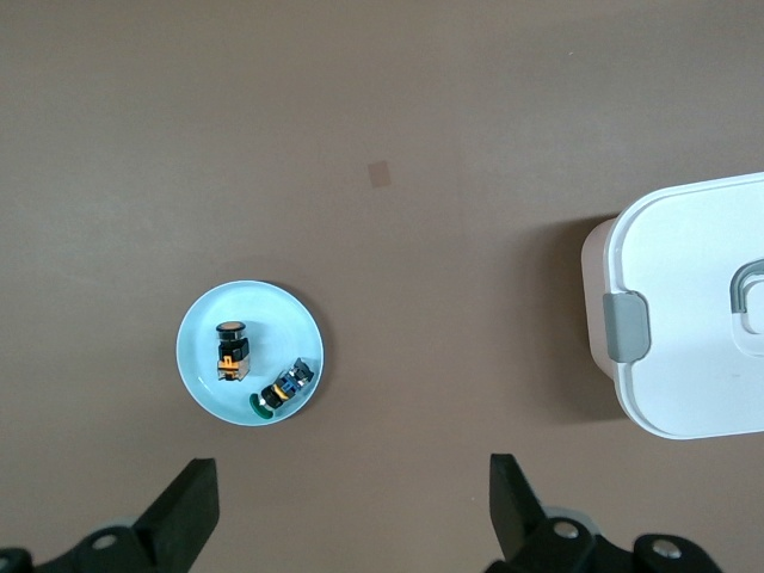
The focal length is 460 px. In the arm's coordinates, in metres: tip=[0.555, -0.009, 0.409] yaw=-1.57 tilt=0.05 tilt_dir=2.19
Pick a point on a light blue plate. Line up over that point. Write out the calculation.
Light blue plate: at (282, 331)
Spot straight below the gripper: (391, 302)
Offset right in the picture ≈ -0.138 m
Offset up in the picture ≈ -0.035 m
Picture right, in the arm's axes = (cos(yaw), sin(yaw)) = (cos(-1.57), sin(-1.57)) = (0.001, -1.000)
Picture up, in the arm's axes = (-sin(yaw), cos(yaw)) = (1.000, 0.001)
Move = offset right × picture right + offset up × picture up = -0.138 × (0.001, -1.000) + (-0.035) × (1.000, 0.001) = (-0.035, 0.138) m
Goal = tip + move = (0.555, -0.009) + (-0.035, 0.138) = (0.520, 0.129) m
Distance to move = √((-0.035)² + 0.138²) = 0.142 m
Lined up before the move (within 0.02 m)? 0.142 ≥ 0.02, so no
